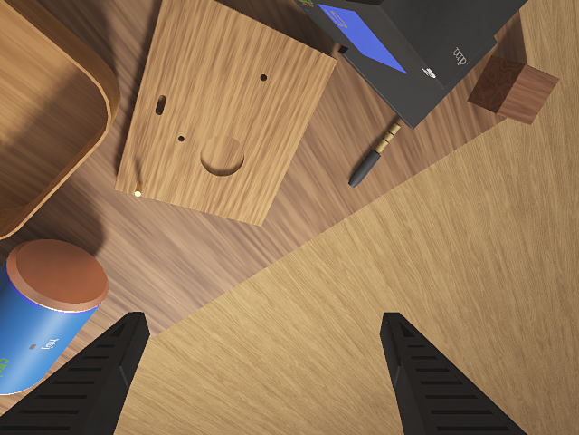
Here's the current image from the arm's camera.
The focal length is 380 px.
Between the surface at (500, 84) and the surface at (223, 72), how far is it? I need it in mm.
222 mm.
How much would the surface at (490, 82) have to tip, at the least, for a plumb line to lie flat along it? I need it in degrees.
0 deg.
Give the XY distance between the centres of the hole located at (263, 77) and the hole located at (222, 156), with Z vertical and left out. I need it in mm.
67 mm.
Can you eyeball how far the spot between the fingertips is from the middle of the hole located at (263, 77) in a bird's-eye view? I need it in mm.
62 mm.
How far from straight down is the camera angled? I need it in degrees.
35 deg.
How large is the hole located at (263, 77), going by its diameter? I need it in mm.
5 mm.
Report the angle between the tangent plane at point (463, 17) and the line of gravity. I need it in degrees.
90 deg.
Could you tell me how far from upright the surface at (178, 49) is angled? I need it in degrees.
90 deg.
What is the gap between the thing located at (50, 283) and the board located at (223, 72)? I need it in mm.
69 mm.
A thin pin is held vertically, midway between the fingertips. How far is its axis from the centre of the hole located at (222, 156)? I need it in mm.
5 mm.
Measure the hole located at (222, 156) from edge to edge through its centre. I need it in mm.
34 mm.
